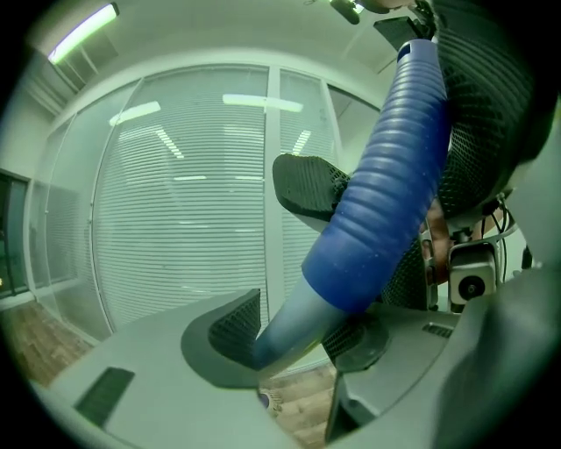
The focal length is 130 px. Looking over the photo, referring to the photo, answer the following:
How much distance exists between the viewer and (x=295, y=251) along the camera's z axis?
701mm

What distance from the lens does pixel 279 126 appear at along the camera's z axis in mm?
711

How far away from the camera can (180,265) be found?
55.1 cm

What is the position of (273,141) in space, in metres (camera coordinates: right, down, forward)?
(-0.062, -0.476, 0.697)

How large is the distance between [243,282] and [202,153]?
71.8cm

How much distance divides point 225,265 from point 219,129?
760 mm

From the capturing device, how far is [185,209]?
57.4cm

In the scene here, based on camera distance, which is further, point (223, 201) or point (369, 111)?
point (369, 111)

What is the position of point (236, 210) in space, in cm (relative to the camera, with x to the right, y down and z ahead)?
(-23.6, -6.1, 63.4)

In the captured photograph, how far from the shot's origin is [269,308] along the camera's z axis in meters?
0.642

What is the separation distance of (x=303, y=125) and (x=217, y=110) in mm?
565

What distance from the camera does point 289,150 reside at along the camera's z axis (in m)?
0.724

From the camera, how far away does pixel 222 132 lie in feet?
2.075

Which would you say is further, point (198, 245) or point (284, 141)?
point (284, 141)

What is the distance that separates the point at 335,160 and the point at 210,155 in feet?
2.523

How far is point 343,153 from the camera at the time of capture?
0.829 meters
